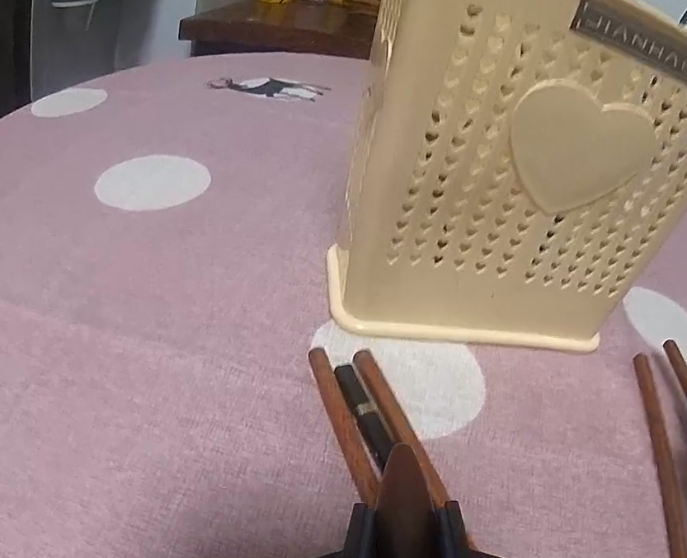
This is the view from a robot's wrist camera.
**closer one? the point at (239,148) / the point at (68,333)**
The point at (68,333)

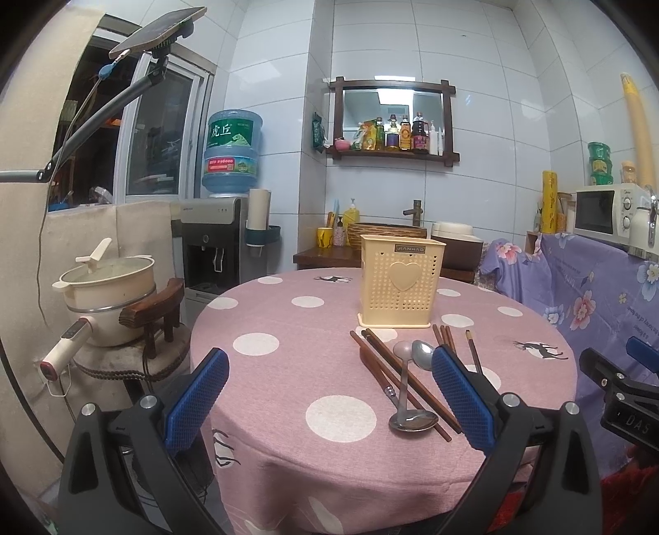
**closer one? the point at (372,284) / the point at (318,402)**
The point at (318,402)

